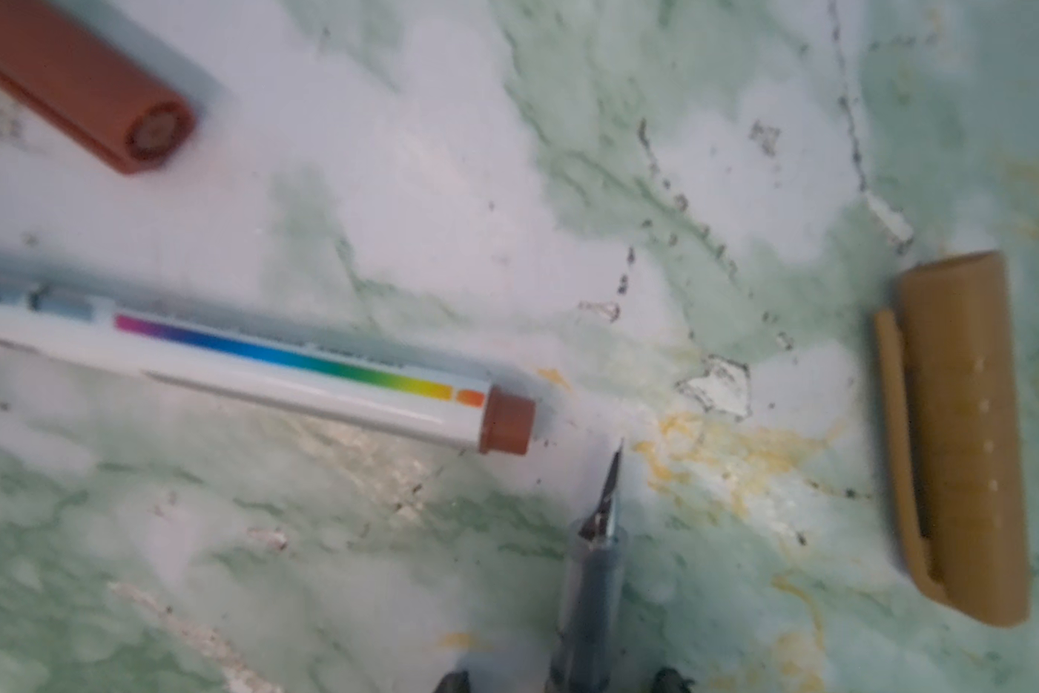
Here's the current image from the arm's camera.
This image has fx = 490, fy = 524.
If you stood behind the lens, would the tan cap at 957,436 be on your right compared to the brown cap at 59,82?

yes

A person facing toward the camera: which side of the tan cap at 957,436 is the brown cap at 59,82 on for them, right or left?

right

